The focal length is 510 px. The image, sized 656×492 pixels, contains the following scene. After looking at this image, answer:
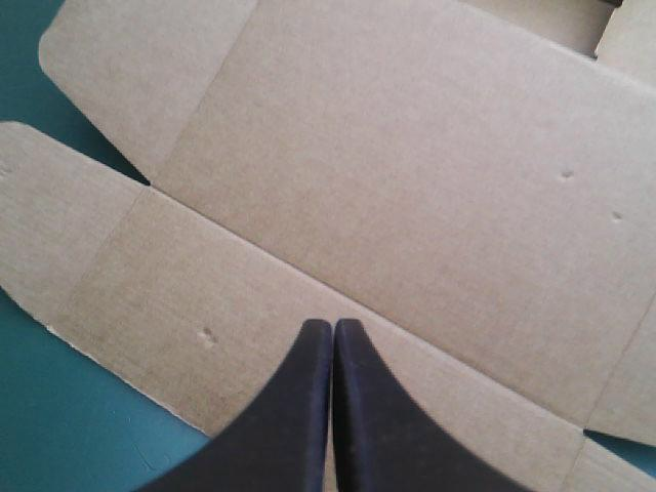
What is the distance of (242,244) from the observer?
311 millimetres

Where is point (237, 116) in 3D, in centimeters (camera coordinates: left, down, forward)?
(5.8, -6.8, 32.8)

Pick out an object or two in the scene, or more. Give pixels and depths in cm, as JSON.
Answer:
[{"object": "lid", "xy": [410, 175], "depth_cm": 31.3}]

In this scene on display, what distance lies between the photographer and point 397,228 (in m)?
0.307

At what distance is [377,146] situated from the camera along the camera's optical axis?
31.7cm

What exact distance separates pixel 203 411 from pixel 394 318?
0.119 meters

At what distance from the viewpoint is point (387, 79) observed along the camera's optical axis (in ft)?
1.067

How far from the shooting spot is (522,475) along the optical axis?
27.2cm

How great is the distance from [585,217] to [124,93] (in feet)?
0.980

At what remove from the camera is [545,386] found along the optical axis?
0.953 ft

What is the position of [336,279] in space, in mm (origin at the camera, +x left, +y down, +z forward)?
(-6, 34, 303)

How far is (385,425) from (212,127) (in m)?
0.282

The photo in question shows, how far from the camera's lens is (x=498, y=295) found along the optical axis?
11.71 inches

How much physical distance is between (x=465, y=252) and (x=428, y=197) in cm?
4.0

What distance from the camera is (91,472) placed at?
266mm
